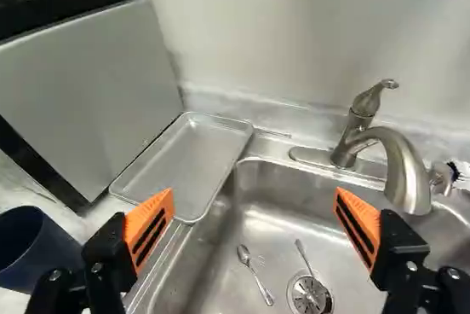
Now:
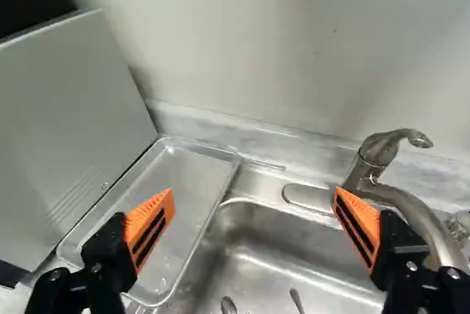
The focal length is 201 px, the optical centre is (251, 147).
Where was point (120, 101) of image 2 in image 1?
[159, 73]
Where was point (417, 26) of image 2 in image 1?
[394, 9]
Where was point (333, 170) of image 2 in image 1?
[331, 135]
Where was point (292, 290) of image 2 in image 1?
[296, 240]
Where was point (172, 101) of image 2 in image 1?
[198, 81]
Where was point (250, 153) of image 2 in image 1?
[262, 123]
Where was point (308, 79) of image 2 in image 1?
[311, 56]
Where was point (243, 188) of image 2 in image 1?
[255, 150]
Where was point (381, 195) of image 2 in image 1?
[366, 135]
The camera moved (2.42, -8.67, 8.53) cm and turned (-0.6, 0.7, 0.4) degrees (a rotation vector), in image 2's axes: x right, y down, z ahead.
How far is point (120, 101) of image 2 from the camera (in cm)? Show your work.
Same point in image 1: (159, 73)
Lens distortion: small
Corrected for the turn = (159, 73) rotated by (0.6, -0.7, -0.4) degrees = (155, 71)
Disparity in x = 155 - 120 = 35 px
Pixels from centre = 155 - 251 = -96 px
Depth = (focal length * move right - pixels from centre * move ahead) / disparity = (201 * 2.42 - (-96) * 8.53) / 35 = (486.42 - (-818.88)) / 35 = 1305.3 / 35 = 37.3 cm
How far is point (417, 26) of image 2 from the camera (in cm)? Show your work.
Same point in image 1: (394, 9)
Lens distortion: small
Corrected for the turn = (394, 9) rotated by (0.6, -0.7, -0.4) degrees = (390, 6)
Disparity in x = 390 - 417 = -27 px
Pixels from centre = 390 - 251 = 139 px
Depth = (focal length * move right - pixels from centre * move ahead) / disparity = (201 * 2.42 - 139 * 8.53) / (-27) = (486.42 - 1185.67) / (-27) = -699.25 / (-27) = 25.9 cm
